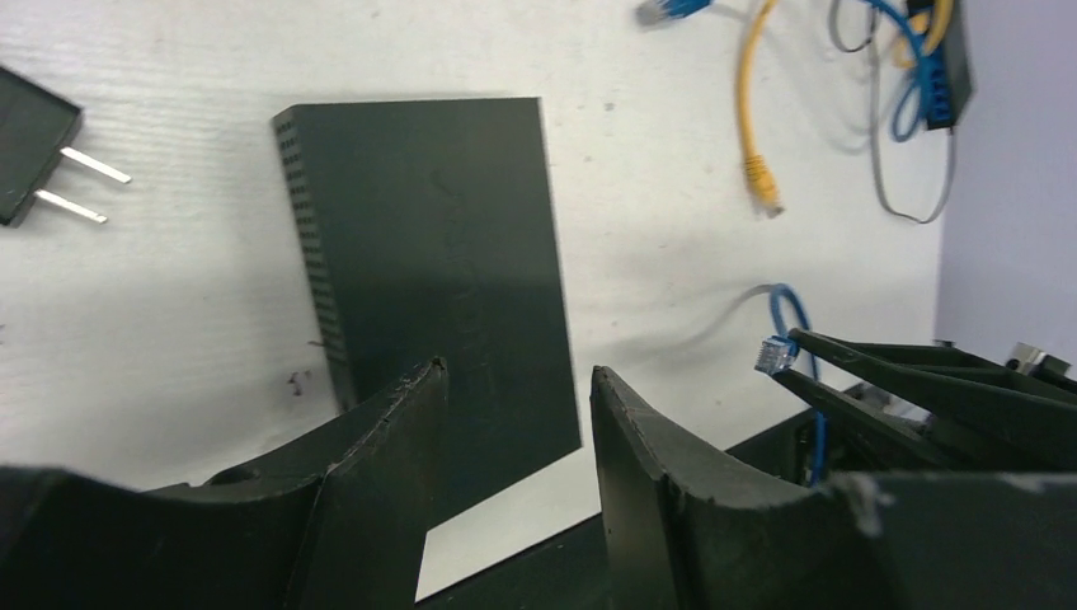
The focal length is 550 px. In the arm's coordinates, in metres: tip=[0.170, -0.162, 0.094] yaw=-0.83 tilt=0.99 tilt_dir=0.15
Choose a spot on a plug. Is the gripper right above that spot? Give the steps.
Plug: pixel (38, 115)
Going straight down, the gripper lands at: (407, 342)
Error right in the picture ≈ -0.095 m
Error up in the picture ≈ 0.067 m
Picture right, in the arm's axes = (cos(yaw), sin(yaw)) = (cos(-0.83), sin(-0.83)) = (0.675, -0.738)
Picture up, in the arm's axes = (-sin(yaw), cos(yaw)) = (0.738, 0.675)
Move = error right × picture right + error up × picture up = -0.095 × (0.675, -0.738) + 0.067 × (0.738, 0.675) = (-0.015, 0.115) m
Target = tip + move = (0.170, -0.162) + (-0.015, 0.115) = (0.155, -0.047) m
Distance to move = √((-0.015)² + 0.115²) = 0.116 m
Lined up (within 0.02 m)? 0.116 ≥ 0.02, so no
